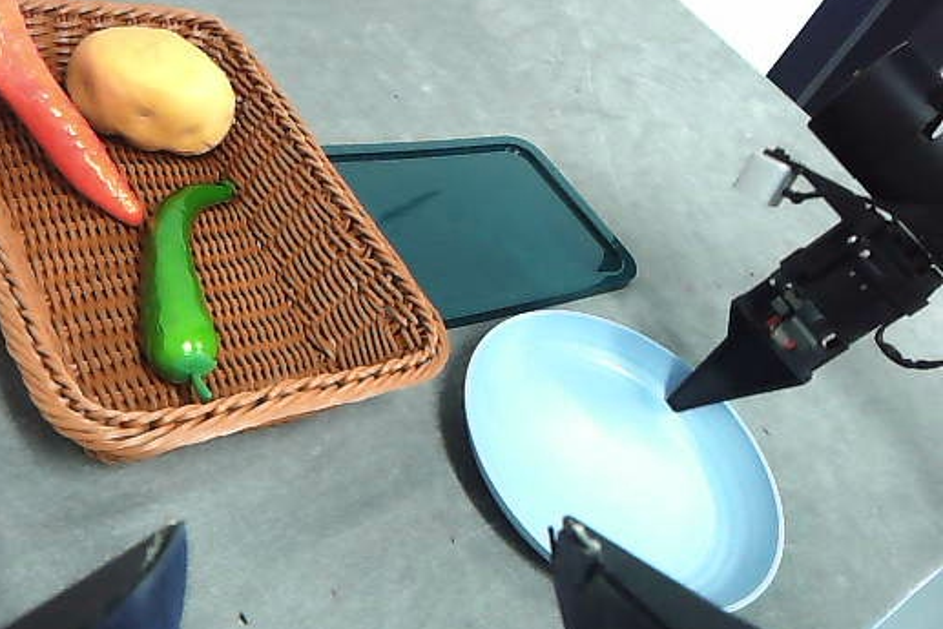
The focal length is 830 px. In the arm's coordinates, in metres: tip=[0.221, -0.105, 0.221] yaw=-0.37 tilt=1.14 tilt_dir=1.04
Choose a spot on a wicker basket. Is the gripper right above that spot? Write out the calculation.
Wicker basket: pixel (321, 352)
Going straight down, the gripper lands: below the image
Gap right in the image ≈ 0.036 m
Gap up in the image ≈ 0.238 m
Image right, in the arm's axes = (cos(yaw), sin(yaw)) = (cos(-0.37), sin(-0.37)) = (0.932, -0.362)
Image up, in the arm's axes = (-sin(yaw), cos(yaw)) = (0.362, 0.932)
Move = gap right × image right + gap up × image up = 0.036 × (0.932, -0.362) + 0.238 × (0.362, 0.932) = (0.120, 0.209) m
Goal = tip + move = (0.221, -0.105) + (0.120, 0.209) = (0.341, 0.104) m
Distance to move = √(0.120² + 0.209²) = 0.241 m
Lined up (within 0.02 m)? 0.241 ≥ 0.02, so no
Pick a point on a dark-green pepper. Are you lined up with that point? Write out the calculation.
Dark-green pepper: pixel (172, 288)
Going straight down, the gripper lands: below the image
Gap right in the image ≈ -0.044 m
Gap up in the image ≈ 0.224 m
Image right, in the arm's axes = (cos(yaw), sin(yaw)) = (cos(-0.37), sin(-0.37)) = (0.932, -0.362)
Image up, in the arm's axes = (-sin(yaw), cos(yaw)) = (0.362, 0.932)
Move = gap right × image right + gap up × image up = -0.044 × (0.932, -0.362) + 0.224 × (0.362, 0.932) = (0.040, 0.225) m
Goal = tip + move = (0.221, -0.105) + (0.040, 0.225) = (0.261, 0.120) m
Distance to move = √(0.040² + 0.225²) = 0.229 m
Lined up (within 0.02 m)? 0.229 ≥ 0.02, so no
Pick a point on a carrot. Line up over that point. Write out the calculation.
Carrot: pixel (31, 77)
Going straight down, the gripper lands: below the image
Gap right in the image ≈ -0.131 m
Gap up in the image ≈ 0.316 m
Image right, in the arm's axes = (cos(yaw), sin(yaw)) = (cos(-0.37), sin(-0.37)) = (0.932, -0.362)
Image up, in the arm's axes = (-sin(yaw), cos(yaw)) = (0.362, 0.932)
Move = gap right × image right + gap up × image up = -0.131 × (0.932, -0.362) + 0.316 × (0.362, 0.932) = (-0.008, 0.342) m
Goal = tip + move = (0.221, -0.105) + (-0.008, 0.342) = (0.213, 0.237) m
Distance to move = √((-0.008)² + 0.342²) = 0.342 m
Lined up already (within 0.02 m)? 0.342 ≥ 0.02, so no
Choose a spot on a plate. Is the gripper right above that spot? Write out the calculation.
Plate: pixel (617, 453)
Going straight down, the gripper lands: below the image
Gap right in the image ≈ 0.223 m
Gap up in the image ≈ 0.232 m
Image right, in the arm's axes = (cos(yaw), sin(yaw)) = (cos(-0.37), sin(-0.37)) = (0.932, -0.362)
Image up, in the arm's axes = (-sin(yaw), cos(yaw)) = (0.362, 0.932)
Move = gap right × image right + gap up × image up = 0.223 × (0.932, -0.362) + 0.232 × (0.362, 0.932) = (0.292, 0.135) m
Goal = tip + move = (0.221, -0.105) + (0.292, 0.135) = (0.513, 0.030) m
Distance to move = √(0.292² + 0.135²) = 0.322 m
Lined up (within 0.02 m)? 0.322 ≥ 0.02, so no
